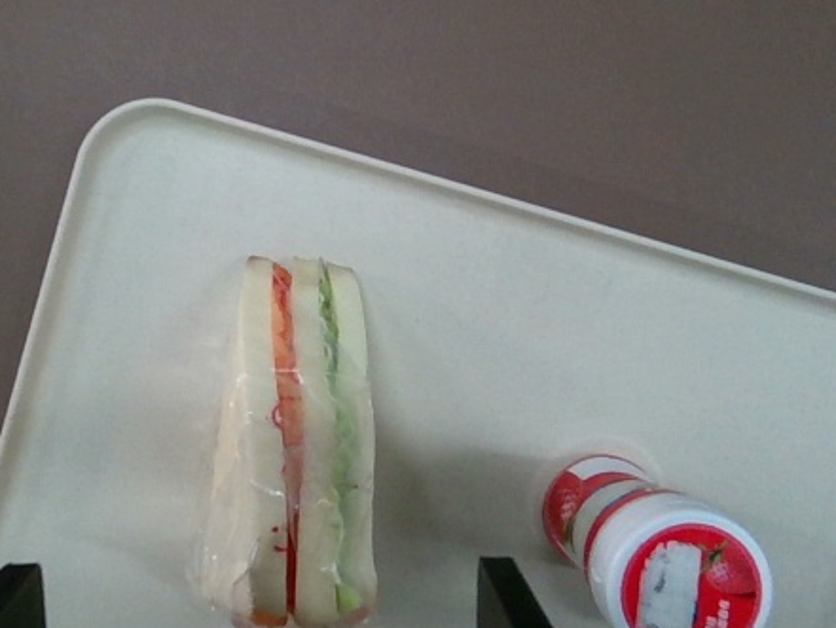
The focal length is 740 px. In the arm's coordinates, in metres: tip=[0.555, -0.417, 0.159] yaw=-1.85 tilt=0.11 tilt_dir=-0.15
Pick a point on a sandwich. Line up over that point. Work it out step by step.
Sandwich: at (290, 479)
Spot straight below the gripper: (275, 453)
Offset right in the image ≈ 0.005 m
Offset up in the image ≈ -0.008 m
Image right, in the arm's axes = (cos(yaw), sin(yaw)) = (cos(-1.85), sin(-1.85)) = (-0.276, -0.961)
Image up, in the arm's axes = (-sin(yaw), cos(yaw)) = (0.961, -0.276)
Move = offset right · image right + offset up · image up = 0.005 · (-0.276, -0.961) + (-0.008) · (0.961, -0.276) = (-0.009, -0.003) m
Target = tip + move = (0.555, -0.417) + (-0.009, -0.003) = (0.546, -0.420) m
Length of the move = √((-0.009)² + (-0.003)²) = 0.009 m
Lined up before moving (within 0.02 m)? 0.009 < 0.02, so yes
